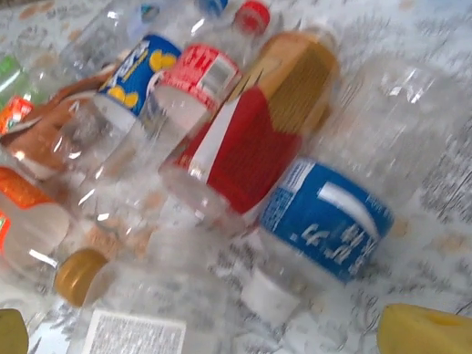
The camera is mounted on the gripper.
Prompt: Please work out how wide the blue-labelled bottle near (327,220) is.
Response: about 59 mm

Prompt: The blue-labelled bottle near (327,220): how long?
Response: about 164 mm

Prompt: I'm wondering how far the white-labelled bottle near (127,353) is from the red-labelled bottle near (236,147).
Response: about 130 mm

